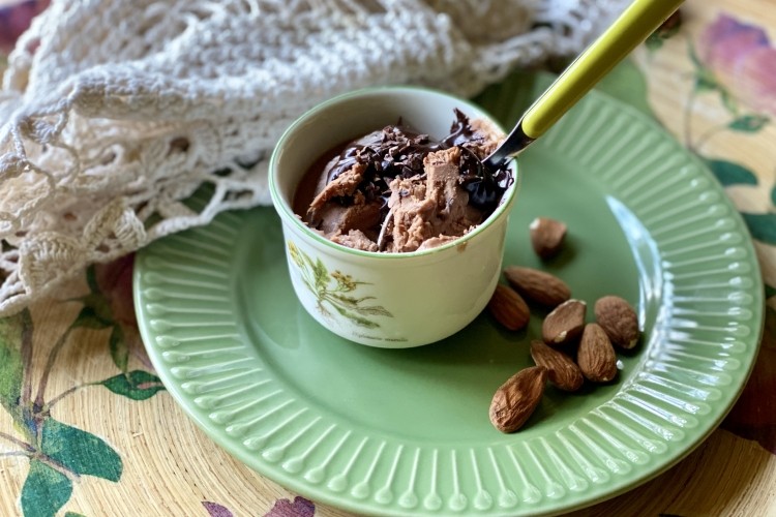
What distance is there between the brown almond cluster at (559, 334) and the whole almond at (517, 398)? 1.2 in.
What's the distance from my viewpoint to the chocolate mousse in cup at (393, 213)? 14.3 in.
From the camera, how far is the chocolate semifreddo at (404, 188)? 14.4 in.
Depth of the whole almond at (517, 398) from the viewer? 14.3 in.
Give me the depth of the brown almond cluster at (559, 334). 15.1 in.
